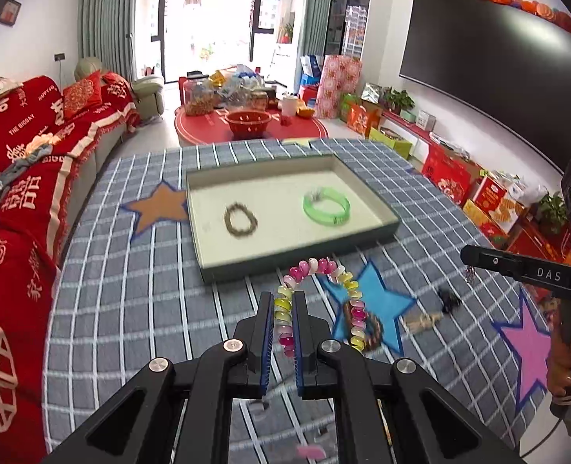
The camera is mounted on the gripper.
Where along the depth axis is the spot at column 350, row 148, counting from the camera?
58.7 centimeters

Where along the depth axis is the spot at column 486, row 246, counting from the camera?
36.5 centimeters

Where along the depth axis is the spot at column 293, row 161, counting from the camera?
44.3 centimeters

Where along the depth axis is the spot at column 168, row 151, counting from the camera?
50.2 centimeters

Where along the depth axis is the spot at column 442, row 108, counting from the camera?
167.5 centimeters

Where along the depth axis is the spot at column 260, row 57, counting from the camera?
384.5 centimeters

